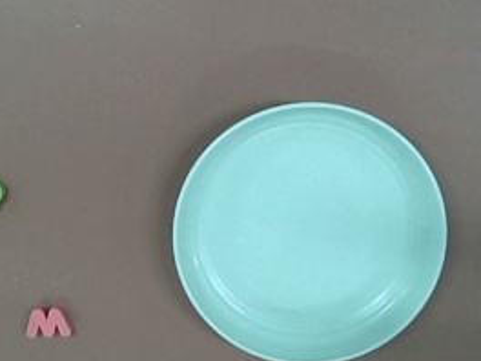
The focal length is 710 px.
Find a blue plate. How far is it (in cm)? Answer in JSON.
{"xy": [310, 217], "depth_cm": 52.9}
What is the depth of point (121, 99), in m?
0.525
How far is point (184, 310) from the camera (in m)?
0.556
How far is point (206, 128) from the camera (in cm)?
52.6
